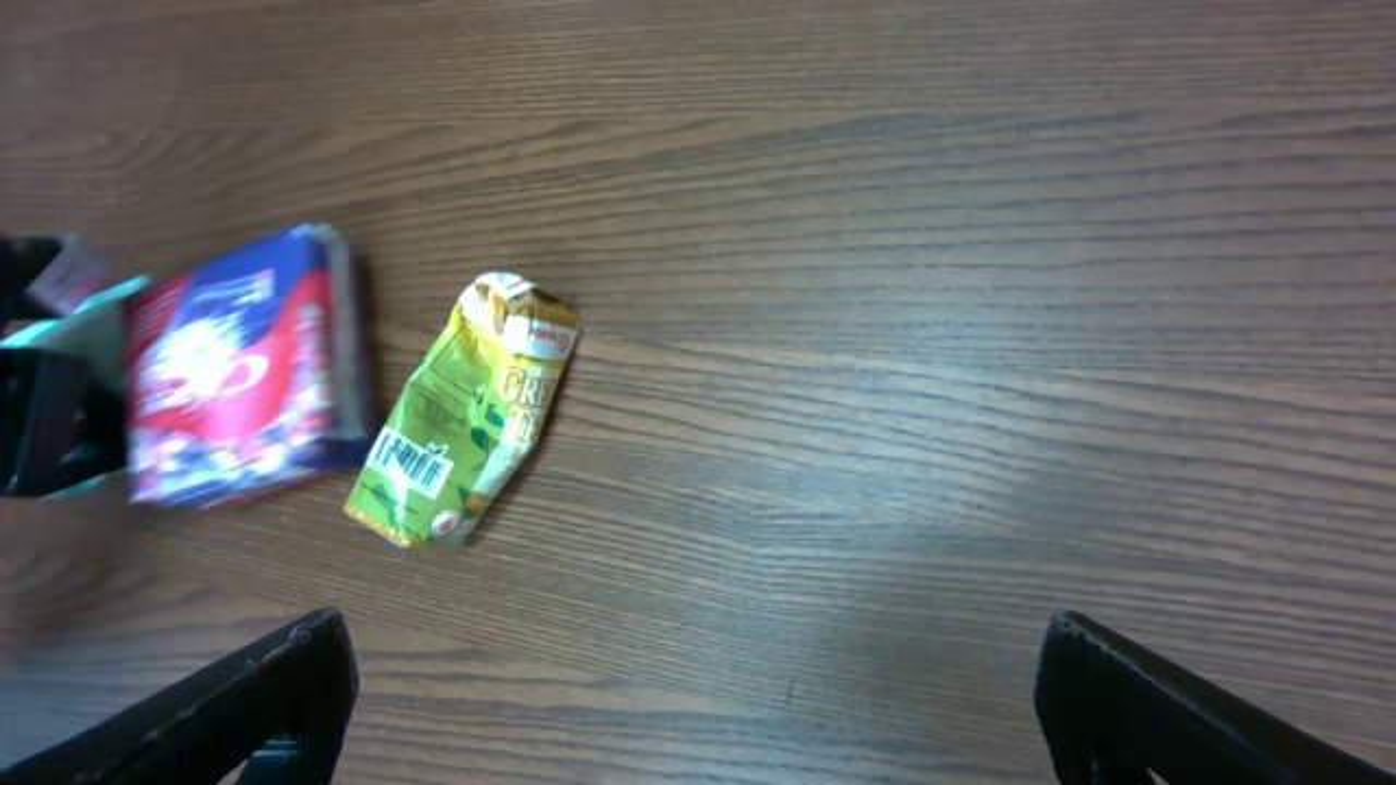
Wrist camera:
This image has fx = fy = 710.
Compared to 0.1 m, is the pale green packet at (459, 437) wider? No.
